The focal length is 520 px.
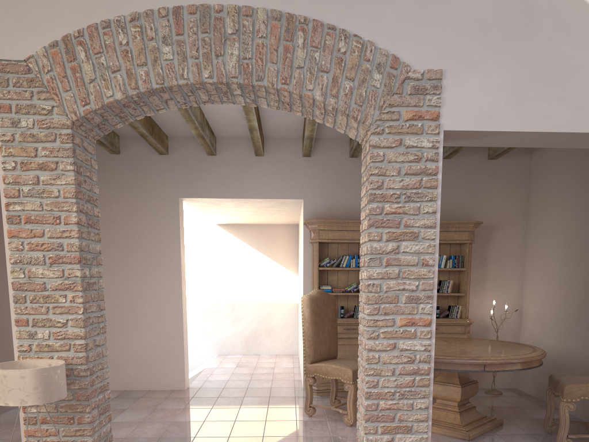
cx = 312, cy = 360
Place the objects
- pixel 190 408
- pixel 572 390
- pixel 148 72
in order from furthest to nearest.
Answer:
1. pixel 190 408
2. pixel 572 390
3. pixel 148 72

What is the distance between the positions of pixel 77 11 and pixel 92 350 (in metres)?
1.98

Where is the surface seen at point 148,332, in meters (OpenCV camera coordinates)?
(-1.94, -0.32, 6.17)

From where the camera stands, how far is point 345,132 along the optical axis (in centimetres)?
349

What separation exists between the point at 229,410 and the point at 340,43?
3447 mm

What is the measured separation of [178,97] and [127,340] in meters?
3.52

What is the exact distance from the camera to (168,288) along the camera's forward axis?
6.10 m

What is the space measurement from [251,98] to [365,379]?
6.34 ft

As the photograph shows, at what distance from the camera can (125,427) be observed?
185 inches

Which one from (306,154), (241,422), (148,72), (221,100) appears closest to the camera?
(148,72)

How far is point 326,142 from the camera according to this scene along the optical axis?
5927 mm

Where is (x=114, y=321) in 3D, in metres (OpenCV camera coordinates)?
(-2.33, -0.46, 6.13)

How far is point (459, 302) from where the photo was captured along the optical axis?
6.17m

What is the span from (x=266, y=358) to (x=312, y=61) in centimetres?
598

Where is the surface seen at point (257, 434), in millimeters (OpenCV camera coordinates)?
(-476, 641, 4532)

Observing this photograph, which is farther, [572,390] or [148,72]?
[572,390]

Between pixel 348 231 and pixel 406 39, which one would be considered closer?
pixel 406 39

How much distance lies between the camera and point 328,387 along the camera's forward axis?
6.06m

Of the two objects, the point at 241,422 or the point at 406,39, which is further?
the point at 241,422

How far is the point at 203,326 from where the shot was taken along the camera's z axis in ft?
29.9

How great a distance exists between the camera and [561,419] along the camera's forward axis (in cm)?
407

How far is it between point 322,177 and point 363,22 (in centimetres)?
293

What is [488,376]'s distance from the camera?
644 cm
